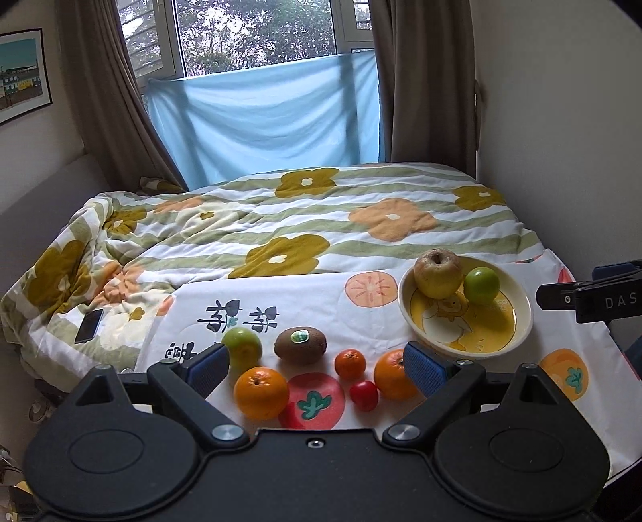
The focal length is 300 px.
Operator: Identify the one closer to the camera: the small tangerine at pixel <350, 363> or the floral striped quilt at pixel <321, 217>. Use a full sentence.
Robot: Comparing how far the small tangerine at pixel <350, 363> and the floral striped quilt at pixel <321, 217> are from the camera, the nearer is the small tangerine.
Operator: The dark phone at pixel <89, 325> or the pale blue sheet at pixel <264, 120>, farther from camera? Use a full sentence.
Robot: Given the dark phone at pixel <89, 325> and the pale blue sheet at pixel <264, 120>, the farther one from the lens is the pale blue sheet.
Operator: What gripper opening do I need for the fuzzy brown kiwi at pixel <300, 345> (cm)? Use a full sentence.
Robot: Measured across, the fuzzy brown kiwi at pixel <300, 345> comes to 6.4 cm.
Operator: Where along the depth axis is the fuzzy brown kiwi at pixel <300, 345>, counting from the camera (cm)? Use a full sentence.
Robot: Measured from the camera, the fuzzy brown kiwi at pixel <300, 345> is 34.6 cm away.
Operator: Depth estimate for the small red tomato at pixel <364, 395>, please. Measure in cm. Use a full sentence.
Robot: The z-distance from the camera to the small red tomato at pixel <364, 395> is 29.8 cm.
